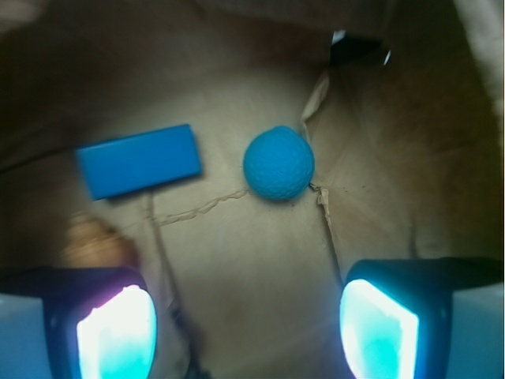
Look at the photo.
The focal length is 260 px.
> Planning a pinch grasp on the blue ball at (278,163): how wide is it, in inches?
1.6 inches.
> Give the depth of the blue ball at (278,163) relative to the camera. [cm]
13.6 centimeters.
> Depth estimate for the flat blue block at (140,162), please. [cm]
14.4 centimeters.
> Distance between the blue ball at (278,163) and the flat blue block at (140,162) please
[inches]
3.0 inches.
